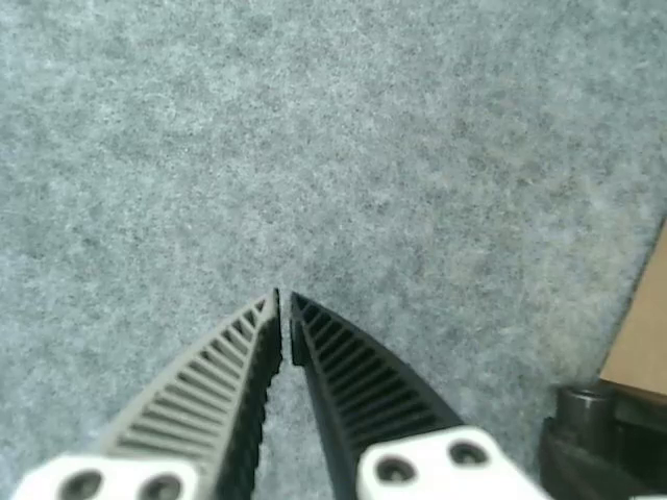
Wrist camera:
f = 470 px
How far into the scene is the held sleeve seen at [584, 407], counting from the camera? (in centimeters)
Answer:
About 14.8 centimeters.
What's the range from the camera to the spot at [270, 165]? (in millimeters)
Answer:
About 154 millimeters.
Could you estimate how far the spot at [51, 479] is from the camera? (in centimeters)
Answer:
About 6.9 centimeters.
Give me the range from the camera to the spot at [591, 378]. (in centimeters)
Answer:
About 16.1 centimeters.
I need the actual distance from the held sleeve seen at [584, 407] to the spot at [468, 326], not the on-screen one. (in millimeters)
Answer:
About 42 millimeters.
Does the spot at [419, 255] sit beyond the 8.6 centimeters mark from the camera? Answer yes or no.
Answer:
Yes.
